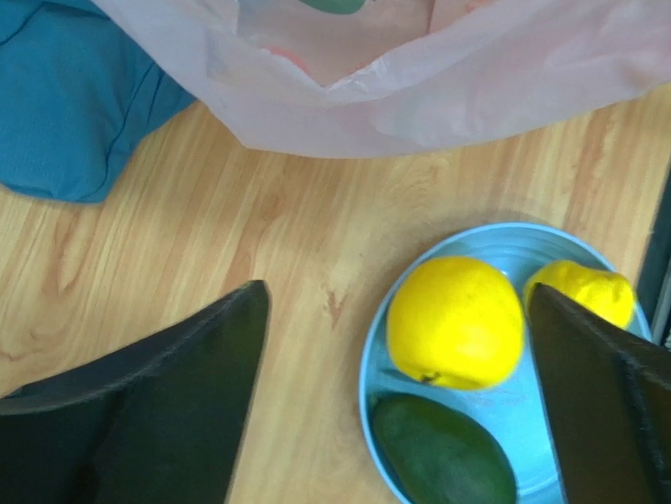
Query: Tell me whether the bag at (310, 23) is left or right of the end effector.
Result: left
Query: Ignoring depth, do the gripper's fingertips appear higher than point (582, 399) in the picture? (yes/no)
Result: yes
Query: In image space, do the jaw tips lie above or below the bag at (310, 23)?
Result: below
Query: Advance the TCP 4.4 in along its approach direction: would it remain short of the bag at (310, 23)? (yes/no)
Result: yes
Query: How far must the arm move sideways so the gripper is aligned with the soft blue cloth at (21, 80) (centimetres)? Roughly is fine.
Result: 20 to the left
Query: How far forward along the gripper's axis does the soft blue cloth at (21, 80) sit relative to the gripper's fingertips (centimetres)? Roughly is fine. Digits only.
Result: 15
